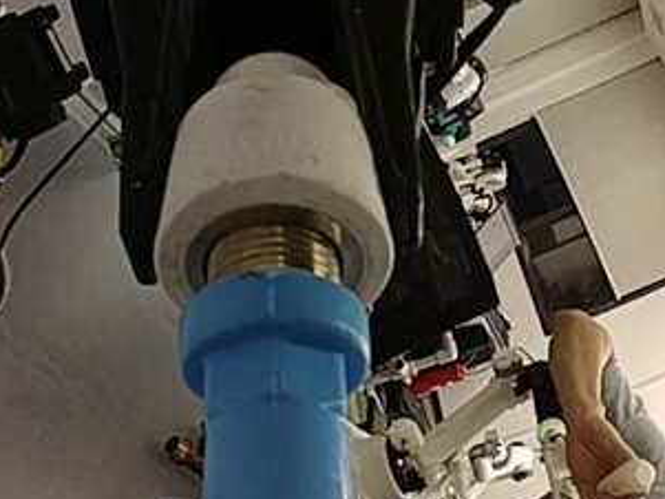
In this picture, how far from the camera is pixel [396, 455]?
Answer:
1073 millimetres
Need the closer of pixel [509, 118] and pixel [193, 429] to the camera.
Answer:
pixel [193, 429]
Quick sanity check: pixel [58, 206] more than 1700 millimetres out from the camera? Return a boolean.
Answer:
false
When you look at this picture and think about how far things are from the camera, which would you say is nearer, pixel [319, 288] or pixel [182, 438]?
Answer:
pixel [319, 288]
